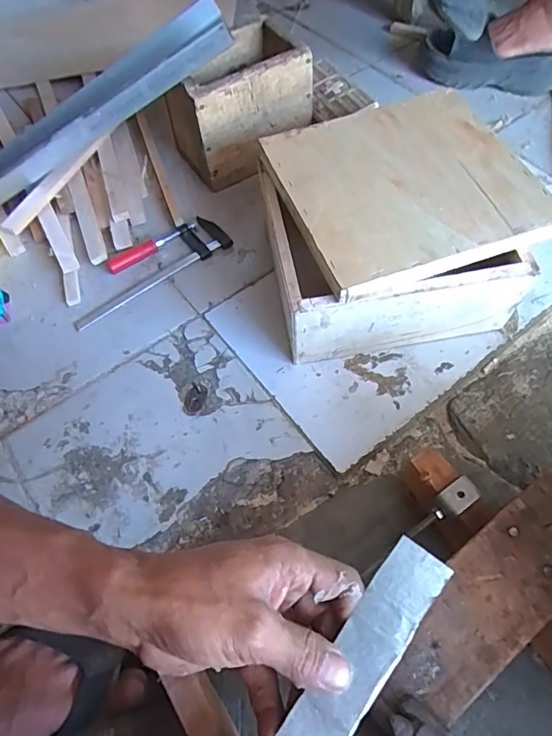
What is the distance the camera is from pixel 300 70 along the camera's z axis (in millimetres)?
723

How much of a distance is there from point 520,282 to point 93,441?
21.00 inches

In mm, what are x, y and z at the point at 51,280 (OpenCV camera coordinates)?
(-329, -128, 719)

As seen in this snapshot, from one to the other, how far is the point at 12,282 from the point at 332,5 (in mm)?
973

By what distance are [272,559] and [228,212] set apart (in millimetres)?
620

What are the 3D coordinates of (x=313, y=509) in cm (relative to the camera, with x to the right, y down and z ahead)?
(4.3, 16.1, 56.9)

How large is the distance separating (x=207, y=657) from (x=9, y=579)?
12.6cm

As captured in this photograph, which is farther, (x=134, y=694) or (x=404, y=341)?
(x=404, y=341)

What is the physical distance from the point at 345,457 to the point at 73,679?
0.343m

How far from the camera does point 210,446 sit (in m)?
0.592

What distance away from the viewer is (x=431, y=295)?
555 millimetres

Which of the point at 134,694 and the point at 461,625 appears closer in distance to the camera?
the point at 461,625

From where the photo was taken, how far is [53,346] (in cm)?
66.7

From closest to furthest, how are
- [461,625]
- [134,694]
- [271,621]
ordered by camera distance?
[271,621], [461,625], [134,694]

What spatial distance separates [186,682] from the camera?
414 millimetres

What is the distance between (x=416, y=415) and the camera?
60.3cm

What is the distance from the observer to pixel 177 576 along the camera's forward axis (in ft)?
0.855

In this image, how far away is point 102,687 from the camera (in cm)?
45.7

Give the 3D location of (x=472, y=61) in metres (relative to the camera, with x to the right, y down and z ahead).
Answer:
(0.359, -0.559, 0.883)

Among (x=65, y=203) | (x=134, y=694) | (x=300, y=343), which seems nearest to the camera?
(x=134, y=694)

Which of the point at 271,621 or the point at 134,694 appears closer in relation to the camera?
the point at 271,621

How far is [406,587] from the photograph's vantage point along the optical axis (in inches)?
11.24

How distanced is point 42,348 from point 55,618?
464 mm
